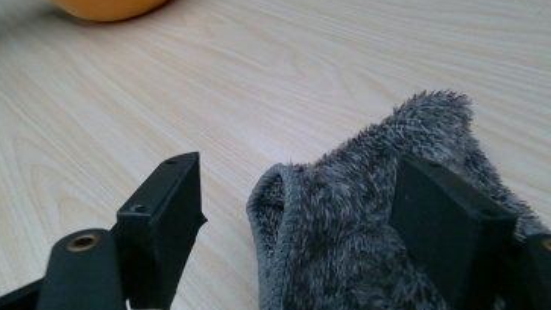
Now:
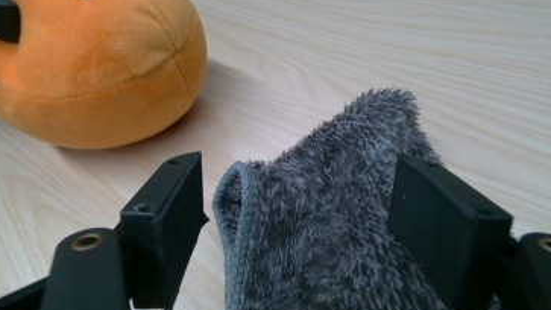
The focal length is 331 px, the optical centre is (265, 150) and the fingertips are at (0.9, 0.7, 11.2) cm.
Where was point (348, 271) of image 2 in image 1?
[408, 294]
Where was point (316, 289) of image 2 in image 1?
out of view
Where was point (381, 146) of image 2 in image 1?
[440, 155]
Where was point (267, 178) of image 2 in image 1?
[312, 184]
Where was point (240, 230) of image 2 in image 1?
[281, 238]
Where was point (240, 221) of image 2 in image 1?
[282, 228]
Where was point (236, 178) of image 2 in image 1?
[274, 181]
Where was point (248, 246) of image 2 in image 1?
[288, 256]
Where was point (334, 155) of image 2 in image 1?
[381, 161]
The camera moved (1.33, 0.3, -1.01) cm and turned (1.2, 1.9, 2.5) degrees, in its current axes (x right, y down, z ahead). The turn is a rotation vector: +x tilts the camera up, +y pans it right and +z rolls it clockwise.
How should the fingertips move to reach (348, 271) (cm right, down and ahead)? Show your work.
Match in image 1: (408, 294)
Lens distortion: small
Without the rotation = (408, 294) rotated by (-1.2, -1.9, -2.5) degrees = (403, 294)
Disparity in x = 403 - 348 = 55 px
Pixels from centre = 403 - 265 = 138 px
Depth = (focal length * move right - pixels from centre * move ahead) / disparity = (331 * 1.33 - 138 * (-1.01)) / 55 = (440.23 - (-139.38)) / 55 = 579.61 / 55 = 10.5 cm
Right of the camera = (x - centre x) * depth / focal length = (348 - 265) * 10.5 / 331 = 2.6 cm
Down from the camera = (y - centre y) * depth / focal length = (271 - 150) * 10.5 / 331 = 3.8 cm
From the fingertips = (right, down, depth) - fingertips = (2.6, 3.8, 10.5) - (0.9, 0.7, 11.2) = (1.7, 3.1, -0.7) cm
Would closing now pinch that exact spot? no
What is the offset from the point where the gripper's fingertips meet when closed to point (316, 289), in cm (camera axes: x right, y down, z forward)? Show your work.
Match in image 1: out of view, so can't triangulate
Estimated depth ≈ 11.2 cm
Right of the camera = (x - centre x) * depth / focal length = (316 - 265) * 11.2 / 331 = 1.7 cm
Down from the camera = (y - centre y) * depth / focal length = (289 - 150) * 11.2 / 331 = 4.7 cm
From the fingertips = (right, down, depth) - fingertips = (1.7, 4.7, 11.2) - (0.9, 0.7, 11.2) = (0.8, 4.0, 0.0) cm
Would closing now pinch that exact spot? no
